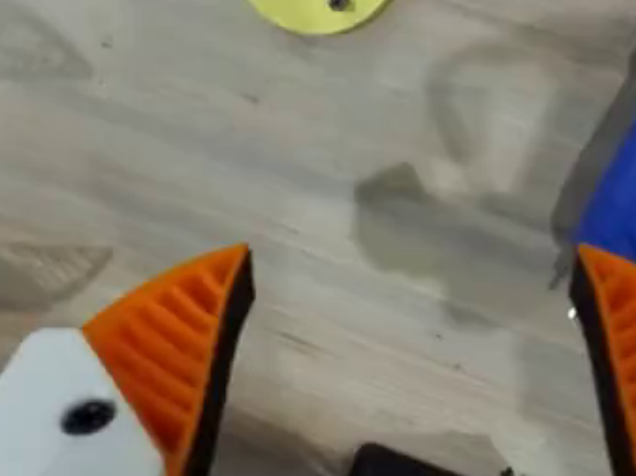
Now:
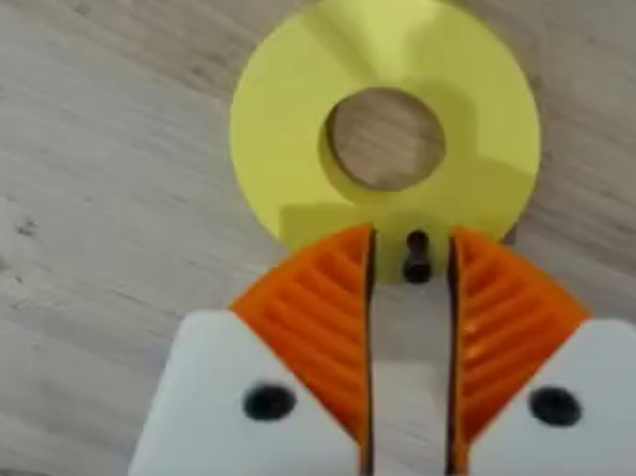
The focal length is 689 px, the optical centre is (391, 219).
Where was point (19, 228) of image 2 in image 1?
[103, 43]
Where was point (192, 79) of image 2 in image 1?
out of view
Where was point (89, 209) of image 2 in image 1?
[145, 23]
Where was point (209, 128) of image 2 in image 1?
out of view
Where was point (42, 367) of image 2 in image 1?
[112, 151]
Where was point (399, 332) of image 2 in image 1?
[344, 88]
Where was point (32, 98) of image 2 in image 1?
out of view
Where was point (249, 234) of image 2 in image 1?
[244, 27]
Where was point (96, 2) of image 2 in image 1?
out of view
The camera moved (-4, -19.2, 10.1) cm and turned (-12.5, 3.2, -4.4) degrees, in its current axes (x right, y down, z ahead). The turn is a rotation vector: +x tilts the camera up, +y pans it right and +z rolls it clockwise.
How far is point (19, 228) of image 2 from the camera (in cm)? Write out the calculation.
Same point in image 1: (103, 43)
Lens distortion: small
Without the rotation = (103, 43) rotated by (12.5, -3.2, 4.4) degrees = (50, -164)
Shift in y = -164 - 228 = -392 px
Pixels from centre = -164 - 219 = -383 px
Depth = (focal length * move down - pixels from centre * move ahead) / shift = (689 * (-19.2) - (-383) * 10.1) / (-392) = (-13228.8 - (-3868.3)) / (-392) = -9360.5 / (-392) = 23.9 cm
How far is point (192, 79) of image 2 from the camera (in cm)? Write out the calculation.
Same point in image 1: out of view, so can't triangulate
Estimated depth ≈ 21.1 cm
